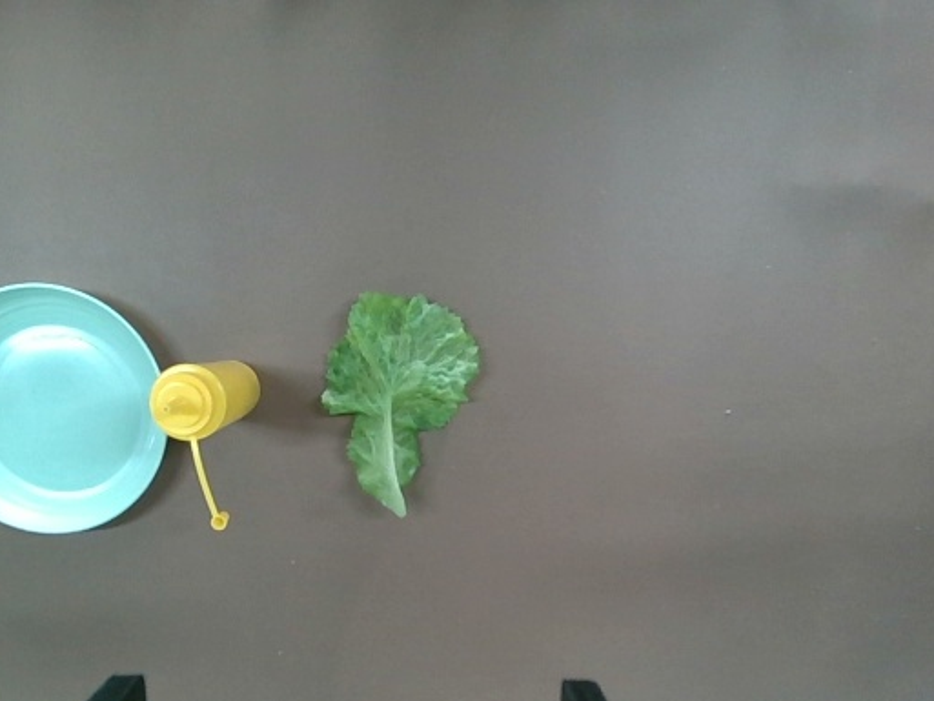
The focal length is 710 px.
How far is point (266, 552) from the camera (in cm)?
59.6
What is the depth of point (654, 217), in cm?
55.2
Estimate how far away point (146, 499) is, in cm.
59.0
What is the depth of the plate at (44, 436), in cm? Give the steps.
Actual size ≈ 19.6 cm
Opposite edges: (27, 285), (53, 531)
Apparent size = √((53 - 27)² + (531 - 285)²) = 247 px
Distance = focal length · actual size / apparent size = 710 · 19.6 / 247 = 56.3 cm
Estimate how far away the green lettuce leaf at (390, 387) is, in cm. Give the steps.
Actual size ≈ 14.2 cm
Opposite edges: (351, 461), (436, 304)
Apparent size = √((436 - 351)² + (461 - 304)²) = 179 px
Distance = focal length · actual size / apparent size = 710 · 14.2 / 179 = 56.3 cm
